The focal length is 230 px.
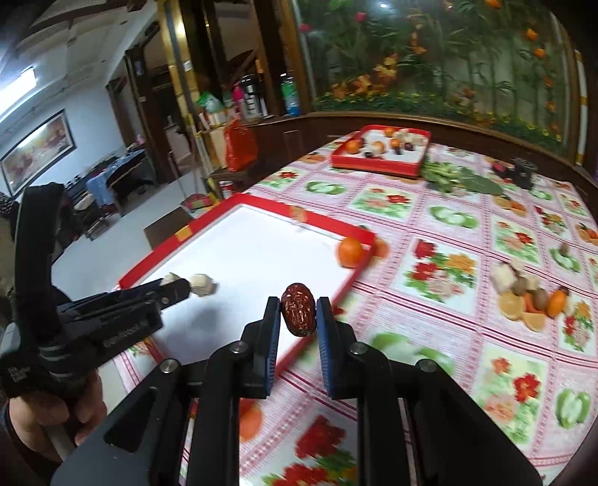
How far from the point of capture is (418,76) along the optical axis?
819 mm

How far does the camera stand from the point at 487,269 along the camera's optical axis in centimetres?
20.0

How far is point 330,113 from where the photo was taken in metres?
1.18

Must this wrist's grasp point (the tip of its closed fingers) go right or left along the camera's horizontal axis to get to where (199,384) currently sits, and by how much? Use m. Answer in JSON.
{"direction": "left", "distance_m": 0.033}

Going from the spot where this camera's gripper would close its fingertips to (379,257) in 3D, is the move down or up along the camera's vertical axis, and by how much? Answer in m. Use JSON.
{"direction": "up", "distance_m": 0.024}

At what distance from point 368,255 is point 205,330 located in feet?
0.60

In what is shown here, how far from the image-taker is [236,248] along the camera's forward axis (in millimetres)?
300

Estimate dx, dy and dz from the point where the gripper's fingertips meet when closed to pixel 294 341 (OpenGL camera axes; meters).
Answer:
(-0.002, -0.045, -0.059)

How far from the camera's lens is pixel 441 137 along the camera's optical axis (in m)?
0.89

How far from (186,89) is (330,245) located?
2.09 metres

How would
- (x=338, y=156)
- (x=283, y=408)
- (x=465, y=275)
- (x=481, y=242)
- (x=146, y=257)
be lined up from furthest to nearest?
(x=338, y=156) → (x=146, y=257) → (x=481, y=242) → (x=465, y=275) → (x=283, y=408)

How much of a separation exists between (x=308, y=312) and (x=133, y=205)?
3.63 m

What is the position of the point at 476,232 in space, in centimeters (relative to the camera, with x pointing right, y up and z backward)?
(24.9, 2.0, -24.6)

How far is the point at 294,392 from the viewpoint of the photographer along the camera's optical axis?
6.11 inches

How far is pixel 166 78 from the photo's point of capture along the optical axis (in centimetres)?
306.3

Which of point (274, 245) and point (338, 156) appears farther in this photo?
point (338, 156)

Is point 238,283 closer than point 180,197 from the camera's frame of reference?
Yes

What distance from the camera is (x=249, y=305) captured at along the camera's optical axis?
0.23 meters

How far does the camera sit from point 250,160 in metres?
1.41

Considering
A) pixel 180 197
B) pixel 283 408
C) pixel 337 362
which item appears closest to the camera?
pixel 337 362

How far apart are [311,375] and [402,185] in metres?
0.34

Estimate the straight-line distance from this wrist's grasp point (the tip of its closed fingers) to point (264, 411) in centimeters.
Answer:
9.6

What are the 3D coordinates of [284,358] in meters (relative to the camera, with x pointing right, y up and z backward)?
(-0.009, -0.083, -0.157)

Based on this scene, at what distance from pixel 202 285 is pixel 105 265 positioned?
2.34m

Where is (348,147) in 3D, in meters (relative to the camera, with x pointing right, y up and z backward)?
(0.123, 0.231, -0.495)

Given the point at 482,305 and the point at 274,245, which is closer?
the point at 482,305

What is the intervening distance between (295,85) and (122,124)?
3837mm
